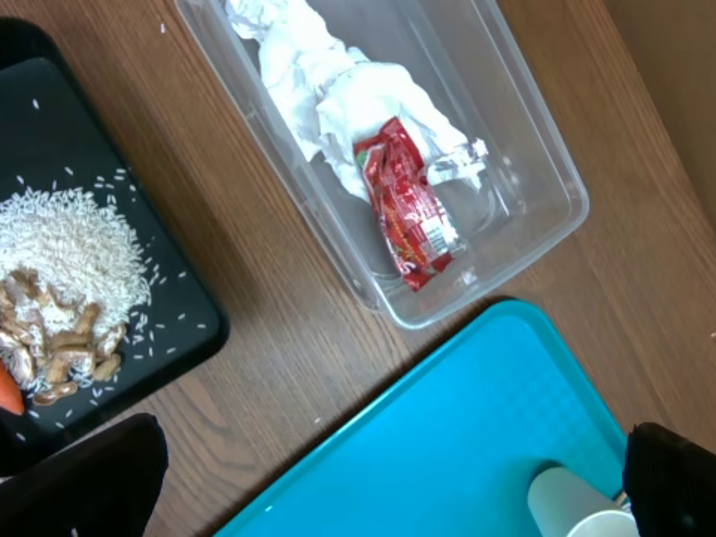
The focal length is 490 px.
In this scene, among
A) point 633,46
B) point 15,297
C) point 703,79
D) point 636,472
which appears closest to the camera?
point 636,472

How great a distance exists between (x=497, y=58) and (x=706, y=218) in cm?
34.0

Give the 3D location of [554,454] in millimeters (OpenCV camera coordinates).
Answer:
(195, 185, 465)

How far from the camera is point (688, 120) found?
47.8cm

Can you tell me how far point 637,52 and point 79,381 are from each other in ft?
1.992

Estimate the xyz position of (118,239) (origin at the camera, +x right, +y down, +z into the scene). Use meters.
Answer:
(-0.182, -0.022, 0.385)

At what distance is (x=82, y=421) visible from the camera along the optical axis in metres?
0.380

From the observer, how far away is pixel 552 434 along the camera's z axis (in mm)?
466

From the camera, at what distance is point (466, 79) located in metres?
0.432

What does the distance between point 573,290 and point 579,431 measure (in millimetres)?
144

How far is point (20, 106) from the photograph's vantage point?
0.376 metres

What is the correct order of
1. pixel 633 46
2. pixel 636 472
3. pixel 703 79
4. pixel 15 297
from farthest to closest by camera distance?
pixel 633 46 > pixel 703 79 > pixel 15 297 > pixel 636 472

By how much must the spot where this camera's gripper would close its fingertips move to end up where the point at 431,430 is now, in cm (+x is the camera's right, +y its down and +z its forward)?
(6.1, 11.4, 34.4)

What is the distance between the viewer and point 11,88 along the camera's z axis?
0.375 m

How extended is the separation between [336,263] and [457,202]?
127mm

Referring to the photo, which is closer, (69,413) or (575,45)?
(69,413)

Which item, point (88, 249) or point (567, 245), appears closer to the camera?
point (88, 249)

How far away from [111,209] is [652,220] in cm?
52.1

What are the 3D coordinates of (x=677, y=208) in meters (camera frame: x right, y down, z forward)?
(0.356, -0.067, 0.508)

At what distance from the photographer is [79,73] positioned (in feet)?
1.270

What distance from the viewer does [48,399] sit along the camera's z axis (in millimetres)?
373

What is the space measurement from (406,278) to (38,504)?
0.346 metres

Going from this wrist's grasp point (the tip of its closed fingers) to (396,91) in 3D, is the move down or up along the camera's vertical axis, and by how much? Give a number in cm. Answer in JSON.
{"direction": "up", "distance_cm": 17.3}

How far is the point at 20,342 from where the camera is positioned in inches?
14.39

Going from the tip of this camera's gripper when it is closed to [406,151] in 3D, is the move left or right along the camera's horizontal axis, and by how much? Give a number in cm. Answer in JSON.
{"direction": "right", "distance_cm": 3.3}

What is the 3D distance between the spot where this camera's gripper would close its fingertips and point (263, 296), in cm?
32.9
